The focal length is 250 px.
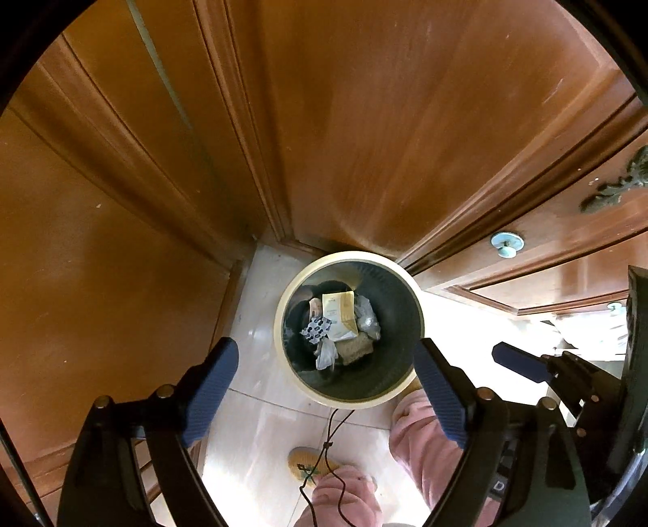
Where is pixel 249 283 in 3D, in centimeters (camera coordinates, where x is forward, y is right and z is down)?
(56.0, -16.8, 2.0)

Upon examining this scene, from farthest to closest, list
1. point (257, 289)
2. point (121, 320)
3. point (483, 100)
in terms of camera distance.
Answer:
point (257, 289) > point (121, 320) > point (483, 100)

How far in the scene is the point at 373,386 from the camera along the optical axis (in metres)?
0.382

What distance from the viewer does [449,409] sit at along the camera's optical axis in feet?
0.232

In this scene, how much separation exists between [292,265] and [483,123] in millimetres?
502

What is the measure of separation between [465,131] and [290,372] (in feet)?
1.060

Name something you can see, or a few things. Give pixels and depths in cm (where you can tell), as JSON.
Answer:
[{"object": "pale blue knob", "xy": [506, 243], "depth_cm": 18.7}, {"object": "thin black cord", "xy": [327, 444]}, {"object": "cream carton", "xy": [340, 320], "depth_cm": 53.5}, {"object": "black-spotted white wrapper", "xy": [318, 329], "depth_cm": 50.5}]

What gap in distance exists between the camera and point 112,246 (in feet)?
0.459

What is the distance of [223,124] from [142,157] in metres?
0.075

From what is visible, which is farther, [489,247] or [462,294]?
[462,294]

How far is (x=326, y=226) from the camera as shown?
1.107 ft

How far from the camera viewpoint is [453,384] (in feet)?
0.242

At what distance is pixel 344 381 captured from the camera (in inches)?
17.32

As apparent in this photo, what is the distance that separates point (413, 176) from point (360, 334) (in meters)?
0.423

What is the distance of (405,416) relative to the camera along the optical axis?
0.440 m

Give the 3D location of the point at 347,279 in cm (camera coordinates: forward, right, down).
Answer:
(48.1, 4.9, 1.0)

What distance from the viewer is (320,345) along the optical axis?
485 mm

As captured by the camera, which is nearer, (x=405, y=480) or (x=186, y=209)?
(x=186, y=209)
